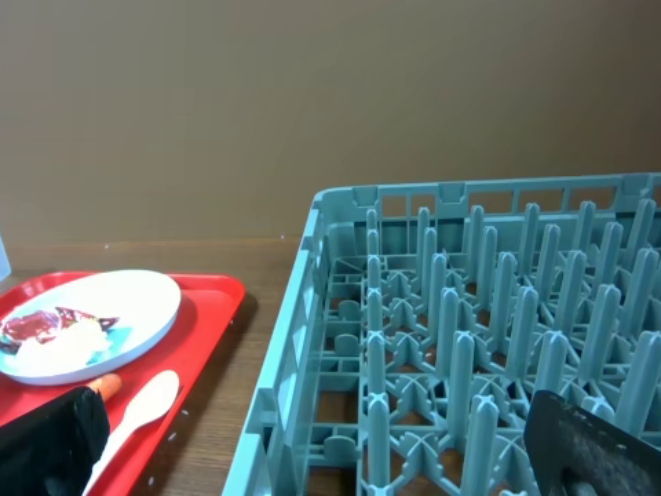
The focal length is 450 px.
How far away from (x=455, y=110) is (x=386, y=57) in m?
0.102

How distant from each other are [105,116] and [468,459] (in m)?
0.573

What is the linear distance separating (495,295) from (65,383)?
0.375 m

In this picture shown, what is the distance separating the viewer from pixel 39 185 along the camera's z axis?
627mm

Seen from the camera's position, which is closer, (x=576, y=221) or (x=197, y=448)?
(x=197, y=448)

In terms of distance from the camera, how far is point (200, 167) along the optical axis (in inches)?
23.23

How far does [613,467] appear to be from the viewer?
0.228ft

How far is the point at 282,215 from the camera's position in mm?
609

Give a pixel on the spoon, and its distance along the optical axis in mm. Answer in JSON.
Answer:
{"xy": [138, 405], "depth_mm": 342}

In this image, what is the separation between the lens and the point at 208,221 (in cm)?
62.3

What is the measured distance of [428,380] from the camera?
0.343m

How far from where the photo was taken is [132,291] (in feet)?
1.632

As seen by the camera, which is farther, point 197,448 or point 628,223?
point 628,223

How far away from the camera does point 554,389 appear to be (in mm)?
274

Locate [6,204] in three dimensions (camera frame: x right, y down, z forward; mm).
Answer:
(-488, -65, 647)

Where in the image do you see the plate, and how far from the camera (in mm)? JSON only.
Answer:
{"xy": [138, 310], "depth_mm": 467}

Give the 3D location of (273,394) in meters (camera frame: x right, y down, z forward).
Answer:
(-0.029, 0.074, 0.225)

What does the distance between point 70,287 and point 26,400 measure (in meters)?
0.168

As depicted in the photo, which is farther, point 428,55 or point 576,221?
point 428,55
